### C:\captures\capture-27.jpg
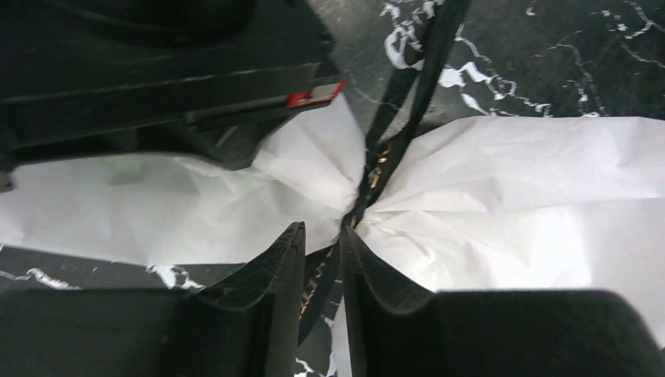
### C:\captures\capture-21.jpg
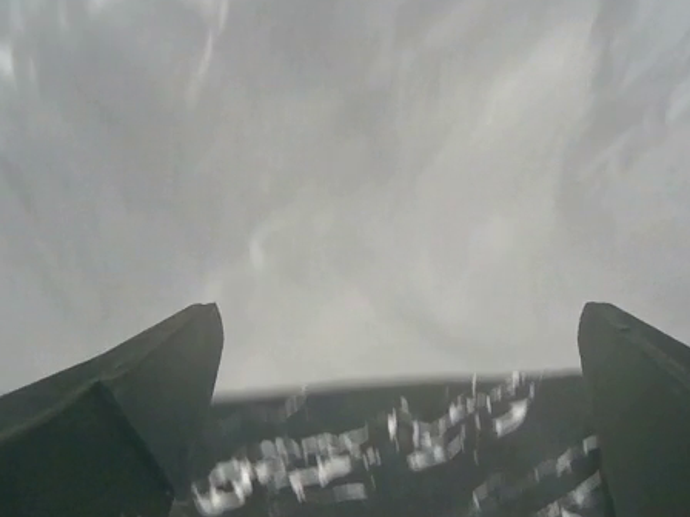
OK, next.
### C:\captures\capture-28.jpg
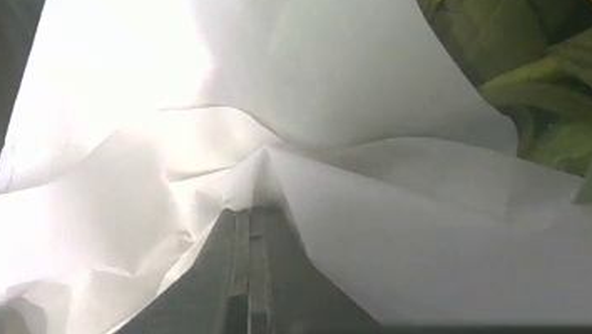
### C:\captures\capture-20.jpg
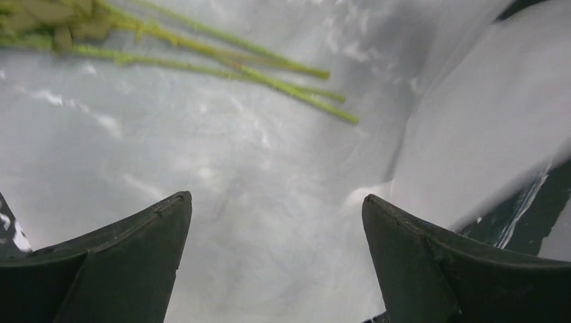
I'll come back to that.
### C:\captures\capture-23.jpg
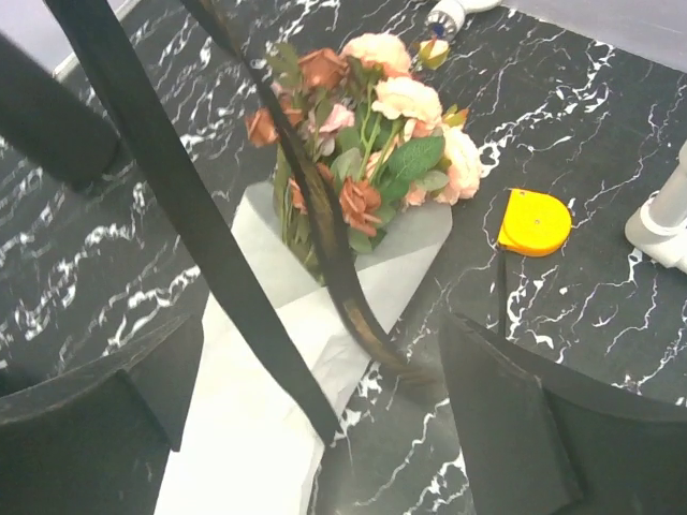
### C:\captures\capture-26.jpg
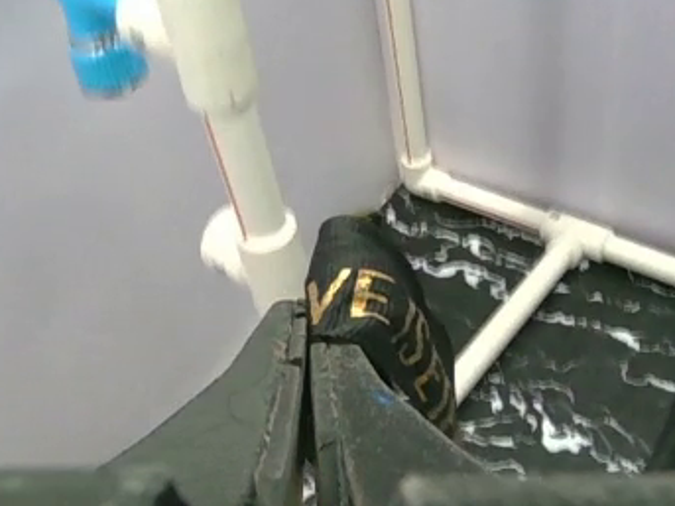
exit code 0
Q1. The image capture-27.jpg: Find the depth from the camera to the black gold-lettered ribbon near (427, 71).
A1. The range from the camera to the black gold-lettered ribbon near (427, 71) is 19.3cm.

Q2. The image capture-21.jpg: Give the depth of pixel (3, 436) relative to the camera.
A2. Looking through the camera, pixel (3, 436) is about 8.0cm away.

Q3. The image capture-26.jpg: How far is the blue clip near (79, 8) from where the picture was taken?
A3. The photo places the blue clip near (79, 8) at a depth of 41.8cm.

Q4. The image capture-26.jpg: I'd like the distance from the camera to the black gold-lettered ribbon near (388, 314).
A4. The distance from the camera to the black gold-lettered ribbon near (388, 314) is 13.3cm.

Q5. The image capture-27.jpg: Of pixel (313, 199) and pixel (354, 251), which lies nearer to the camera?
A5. Of pixel (313, 199) and pixel (354, 251), the one in front from the camera's view is pixel (354, 251).

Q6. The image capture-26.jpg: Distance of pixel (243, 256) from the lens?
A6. Measured from the camera, pixel (243, 256) is 44.8cm away.

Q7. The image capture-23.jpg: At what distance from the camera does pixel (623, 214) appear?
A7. From the lens, pixel (623, 214) is about 42.8cm away.

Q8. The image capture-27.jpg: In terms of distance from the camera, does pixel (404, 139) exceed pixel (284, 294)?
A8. yes

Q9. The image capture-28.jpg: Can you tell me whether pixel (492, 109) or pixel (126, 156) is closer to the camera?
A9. Of the two, pixel (492, 109) and pixel (126, 156), the one nearest the camera is pixel (492, 109).

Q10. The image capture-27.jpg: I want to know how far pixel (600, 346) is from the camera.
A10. Seen from the camera, pixel (600, 346) lies at a depth of 3.0cm.

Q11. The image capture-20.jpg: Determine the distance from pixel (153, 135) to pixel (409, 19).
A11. A string stretched from pixel (153, 135) to pixel (409, 19) would measure 29.2cm.

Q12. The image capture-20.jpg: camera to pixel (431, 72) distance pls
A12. Looking through the camera, pixel (431, 72) is about 31.9cm away.

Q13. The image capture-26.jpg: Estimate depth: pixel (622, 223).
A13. Along the camera's viewing axis, pixel (622, 223) is 84.8cm out.

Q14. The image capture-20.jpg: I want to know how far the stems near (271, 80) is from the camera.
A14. The depth at the stems near (271, 80) is 28.7cm.

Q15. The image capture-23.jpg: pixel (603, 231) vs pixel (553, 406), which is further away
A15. Measured from the camera, the farther of pixel (603, 231) and pixel (553, 406) is pixel (603, 231).

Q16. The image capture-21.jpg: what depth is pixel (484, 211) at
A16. The z-distance from the camera to pixel (484, 211) is 32.0cm.

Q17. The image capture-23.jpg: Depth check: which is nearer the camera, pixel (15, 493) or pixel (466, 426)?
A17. Between pixel (15, 493) and pixel (466, 426), the one closer to the camera is pixel (15, 493).

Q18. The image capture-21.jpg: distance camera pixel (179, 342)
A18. From the lens, pixel (179, 342) is about 12.4cm away.

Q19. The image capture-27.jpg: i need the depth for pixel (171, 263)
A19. The photo places pixel (171, 263) at a depth of 16.7cm.

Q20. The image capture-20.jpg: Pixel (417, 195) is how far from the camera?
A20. Pixel (417, 195) is at a depth of 32.4cm.

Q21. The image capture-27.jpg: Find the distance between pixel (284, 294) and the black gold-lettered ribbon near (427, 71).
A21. The actual distance between pixel (284, 294) and the black gold-lettered ribbon near (427, 71) is close to 15.7cm.

